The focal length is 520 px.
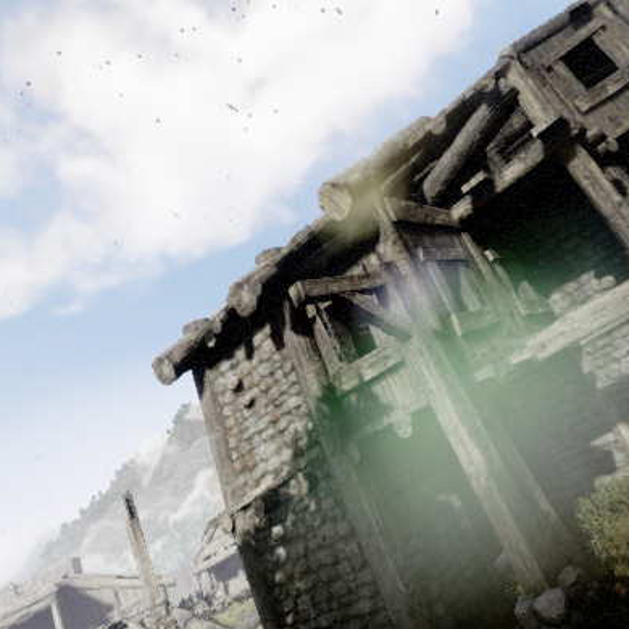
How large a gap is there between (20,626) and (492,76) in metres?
38.7

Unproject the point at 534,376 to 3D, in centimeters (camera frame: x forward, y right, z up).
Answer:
(1062, 466, -129)

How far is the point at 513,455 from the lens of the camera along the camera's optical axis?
20.7 feet

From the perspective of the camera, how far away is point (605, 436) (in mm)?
9769

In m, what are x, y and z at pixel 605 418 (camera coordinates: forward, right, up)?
(9.68, 5.65, -2.01)

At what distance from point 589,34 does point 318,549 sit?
1061 centimetres

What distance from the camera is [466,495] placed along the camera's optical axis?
13.3m

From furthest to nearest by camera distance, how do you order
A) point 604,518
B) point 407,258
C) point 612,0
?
point 612,0, point 604,518, point 407,258

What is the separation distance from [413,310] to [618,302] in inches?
151

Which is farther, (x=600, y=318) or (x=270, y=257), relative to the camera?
(x=270, y=257)

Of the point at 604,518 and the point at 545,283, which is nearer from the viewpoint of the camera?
the point at 604,518

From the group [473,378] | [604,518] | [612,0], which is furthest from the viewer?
[612,0]

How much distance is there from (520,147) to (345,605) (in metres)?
12.8

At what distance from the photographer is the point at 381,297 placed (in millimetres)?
5912

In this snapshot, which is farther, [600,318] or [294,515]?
[294,515]

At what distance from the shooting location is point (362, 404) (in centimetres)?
788

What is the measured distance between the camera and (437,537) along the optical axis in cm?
819

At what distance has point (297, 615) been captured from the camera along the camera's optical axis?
28.6 ft

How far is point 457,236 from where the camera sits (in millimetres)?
9010

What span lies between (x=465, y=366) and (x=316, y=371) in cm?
242

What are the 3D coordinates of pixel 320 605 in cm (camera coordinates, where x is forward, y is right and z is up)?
(838, 16, -425)

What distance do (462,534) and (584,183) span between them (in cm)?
597

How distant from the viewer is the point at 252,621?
79.0 ft
